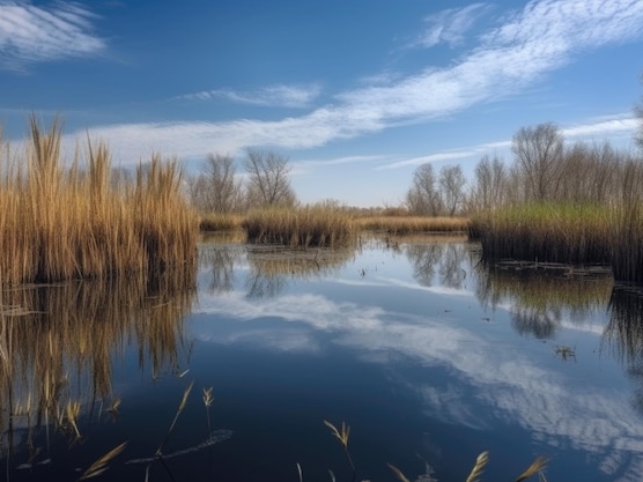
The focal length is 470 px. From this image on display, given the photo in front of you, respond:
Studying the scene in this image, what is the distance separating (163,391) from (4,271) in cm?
359

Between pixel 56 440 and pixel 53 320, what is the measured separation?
2352 mm

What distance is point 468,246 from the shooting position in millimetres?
15565

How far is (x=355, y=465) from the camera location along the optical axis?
1920 millimetres

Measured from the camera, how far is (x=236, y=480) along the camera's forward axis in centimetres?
178

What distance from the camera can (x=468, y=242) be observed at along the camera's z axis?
18.2m

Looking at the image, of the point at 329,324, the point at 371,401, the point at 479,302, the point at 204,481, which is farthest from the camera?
the point at 479,302

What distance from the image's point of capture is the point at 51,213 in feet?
18.6

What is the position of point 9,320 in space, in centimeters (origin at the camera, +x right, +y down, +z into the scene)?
(-259, 66, 387)

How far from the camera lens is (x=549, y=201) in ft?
39.1

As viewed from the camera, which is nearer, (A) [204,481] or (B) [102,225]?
(A) [204,481]

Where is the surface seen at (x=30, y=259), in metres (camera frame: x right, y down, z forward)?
(-3.49, 0.22, 5.59)

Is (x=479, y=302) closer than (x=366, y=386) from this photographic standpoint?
No

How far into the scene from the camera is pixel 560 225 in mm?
9816

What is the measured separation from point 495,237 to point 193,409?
10498 millimetres

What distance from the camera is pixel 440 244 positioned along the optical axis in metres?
16.3

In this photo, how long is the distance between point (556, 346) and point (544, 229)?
716 cm

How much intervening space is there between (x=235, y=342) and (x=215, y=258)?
7530 mm

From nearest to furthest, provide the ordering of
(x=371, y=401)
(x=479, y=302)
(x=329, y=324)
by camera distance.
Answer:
(x=371, y=401) < (x=329, y=324) < (x=479, y=302)

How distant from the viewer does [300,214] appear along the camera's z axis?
15.4 metres

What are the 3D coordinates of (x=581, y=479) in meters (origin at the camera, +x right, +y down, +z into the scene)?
(1.02, 0.94, 1.86)

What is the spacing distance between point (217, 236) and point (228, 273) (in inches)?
547

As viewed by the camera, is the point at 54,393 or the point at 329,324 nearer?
the point at 54,393
